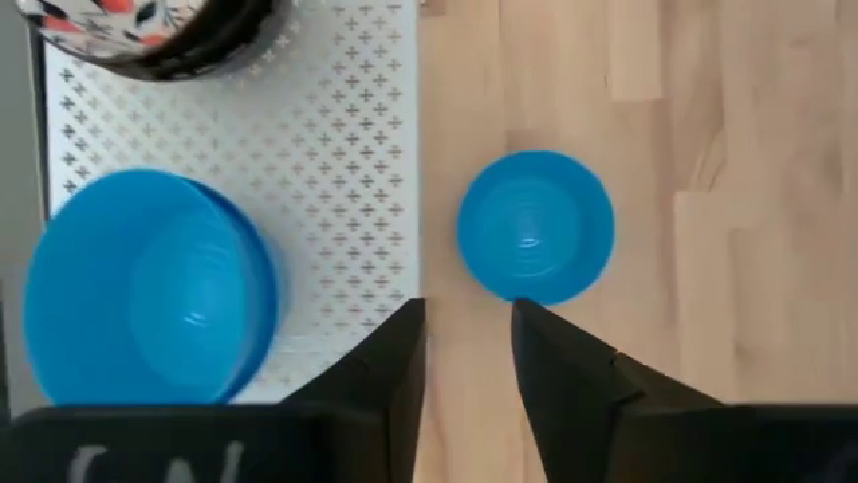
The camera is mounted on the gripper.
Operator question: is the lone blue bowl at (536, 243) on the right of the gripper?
Yes.
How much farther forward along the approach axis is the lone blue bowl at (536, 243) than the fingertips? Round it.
25 centimetres.
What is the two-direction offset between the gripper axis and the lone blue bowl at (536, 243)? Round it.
Right by 8 centimetres, down by 7 centimetres.
